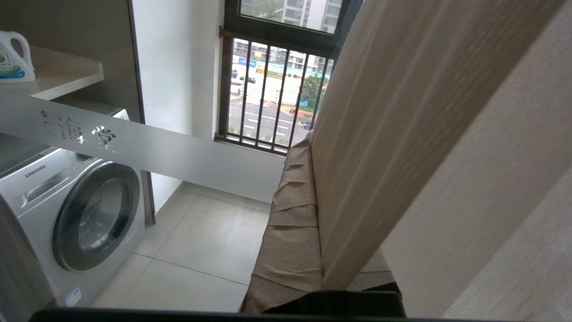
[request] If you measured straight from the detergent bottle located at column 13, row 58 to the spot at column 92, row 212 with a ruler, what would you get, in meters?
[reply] 0.607 m
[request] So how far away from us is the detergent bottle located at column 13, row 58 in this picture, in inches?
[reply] 38.6 in
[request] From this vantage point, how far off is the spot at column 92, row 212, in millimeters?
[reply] 1145 mm
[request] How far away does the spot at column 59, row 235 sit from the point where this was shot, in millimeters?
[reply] 996 mm
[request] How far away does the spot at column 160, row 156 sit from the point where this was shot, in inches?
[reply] 14.1 in
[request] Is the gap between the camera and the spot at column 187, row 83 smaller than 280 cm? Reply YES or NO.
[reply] YES
